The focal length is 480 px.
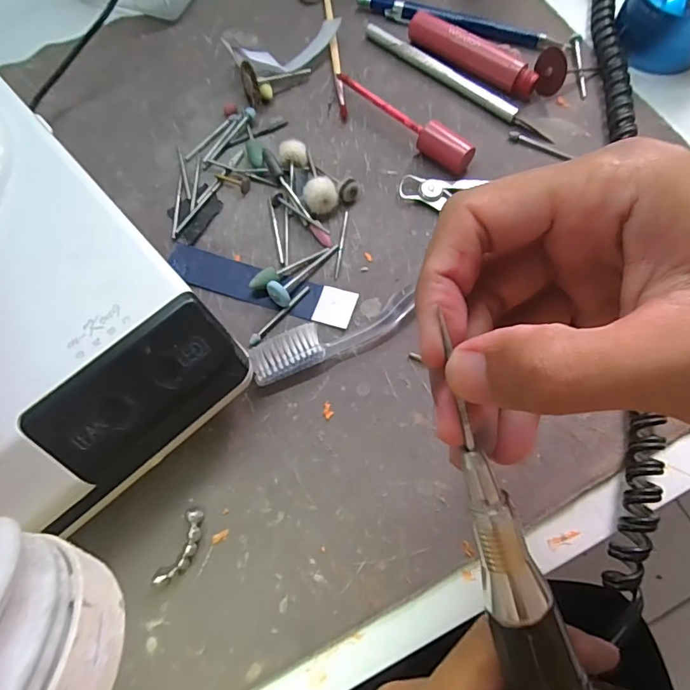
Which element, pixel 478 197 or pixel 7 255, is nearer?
pixel 478 197

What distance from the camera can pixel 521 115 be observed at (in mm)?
290

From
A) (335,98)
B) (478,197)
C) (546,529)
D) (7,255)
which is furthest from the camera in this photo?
(335,98)

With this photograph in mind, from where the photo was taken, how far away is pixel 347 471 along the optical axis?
8.65 inches

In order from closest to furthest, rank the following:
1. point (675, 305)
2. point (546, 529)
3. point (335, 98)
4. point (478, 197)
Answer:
1. point (675, 305)
2. point (478, 197)
3. point (546, 529)
4. point (335, 98)

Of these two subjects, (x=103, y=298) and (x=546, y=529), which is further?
(x=546, y=529)

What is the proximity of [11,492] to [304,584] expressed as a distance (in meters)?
0.116

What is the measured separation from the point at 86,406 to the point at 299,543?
0.105 meters

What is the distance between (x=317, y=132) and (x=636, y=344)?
0.241m

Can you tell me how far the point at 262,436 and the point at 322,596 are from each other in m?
0.073

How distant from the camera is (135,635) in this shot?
0.198 m

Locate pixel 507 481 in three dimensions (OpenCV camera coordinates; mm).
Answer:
(74, 62, 218)

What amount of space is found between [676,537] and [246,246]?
1.065m

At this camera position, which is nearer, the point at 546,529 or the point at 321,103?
the point at 546,529

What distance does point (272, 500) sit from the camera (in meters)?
0.217

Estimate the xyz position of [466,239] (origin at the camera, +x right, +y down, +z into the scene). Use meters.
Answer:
(0.032, -0.028, 0.128)

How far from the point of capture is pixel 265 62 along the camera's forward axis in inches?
11.49

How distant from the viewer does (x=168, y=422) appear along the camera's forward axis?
7.44 inches

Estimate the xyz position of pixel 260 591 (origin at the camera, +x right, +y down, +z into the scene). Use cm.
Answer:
(-3.6, 10.4, 20.3)

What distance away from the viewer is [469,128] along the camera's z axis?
28.8 cm

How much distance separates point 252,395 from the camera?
0.233 meters

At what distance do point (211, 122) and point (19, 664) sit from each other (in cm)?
28.7

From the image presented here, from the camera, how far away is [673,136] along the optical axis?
28.0cm
